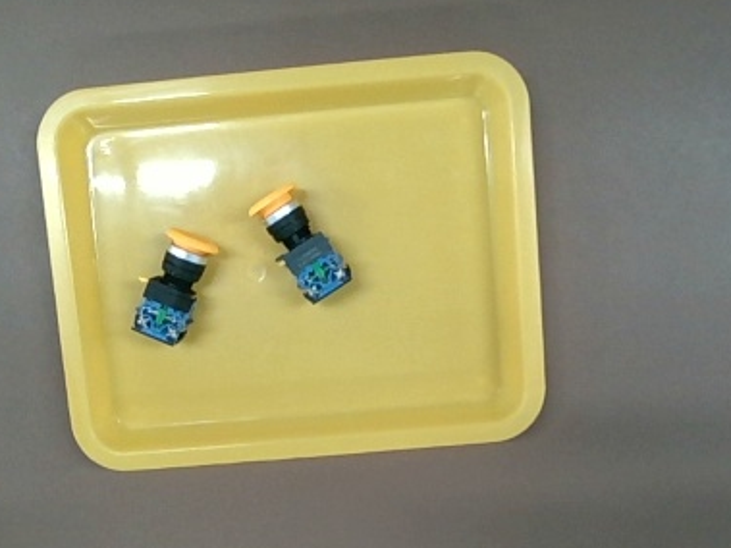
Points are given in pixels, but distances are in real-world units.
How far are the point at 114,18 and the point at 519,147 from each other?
11.72 inches

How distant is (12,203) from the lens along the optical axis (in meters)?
0.54

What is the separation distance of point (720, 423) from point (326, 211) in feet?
1.07

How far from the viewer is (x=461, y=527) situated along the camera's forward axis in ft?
1.80

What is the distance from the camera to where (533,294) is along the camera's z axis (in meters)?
0.53

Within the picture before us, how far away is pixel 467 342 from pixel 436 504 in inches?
4.85

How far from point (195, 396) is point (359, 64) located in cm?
26.1

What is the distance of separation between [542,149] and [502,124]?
0.128 feet

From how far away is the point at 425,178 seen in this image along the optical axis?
0.55 m

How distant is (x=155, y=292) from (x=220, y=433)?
0.11 m

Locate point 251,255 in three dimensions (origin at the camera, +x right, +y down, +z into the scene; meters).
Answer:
(-0.083, -0.013, 0.541)

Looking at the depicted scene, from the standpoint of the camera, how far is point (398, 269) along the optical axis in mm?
545

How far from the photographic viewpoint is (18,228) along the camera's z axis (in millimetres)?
535

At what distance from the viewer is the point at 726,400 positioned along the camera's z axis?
55.4cm

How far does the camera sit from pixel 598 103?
1.798ft

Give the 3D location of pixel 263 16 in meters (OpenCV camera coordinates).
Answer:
(-0.073, -0.180, 0.540)

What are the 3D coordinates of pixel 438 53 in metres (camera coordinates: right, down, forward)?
(0.050, -0.153, 0.544)

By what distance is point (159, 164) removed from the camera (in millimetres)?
538
